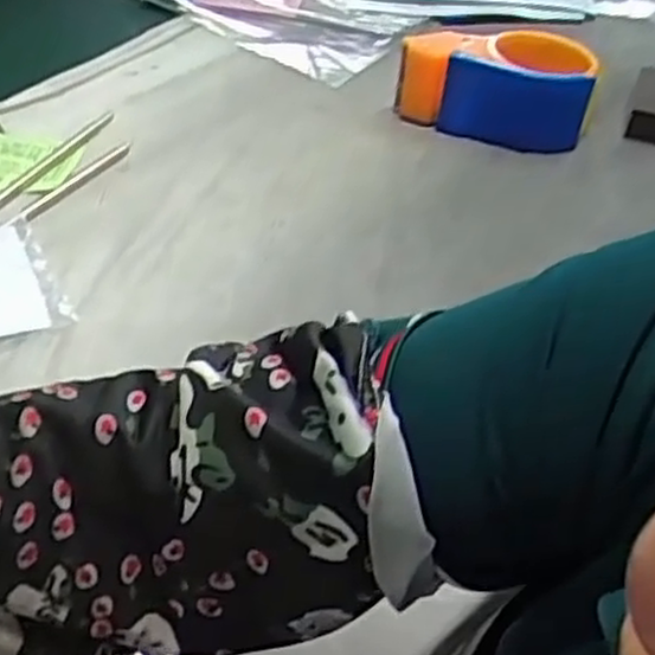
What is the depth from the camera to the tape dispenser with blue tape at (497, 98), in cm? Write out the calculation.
Opposite edges: (401, 61), (588, 105)
True span parallel to the image plane ≈ 14.6 cm
Apparent span = sqrt((588 - 401)^2 + (105 - 61)^2) = 192 px
Focal length ≈ 920 px
Distance = focal length * true span / apparent span = 920 * 14.6 / 192 = 70.0 cm
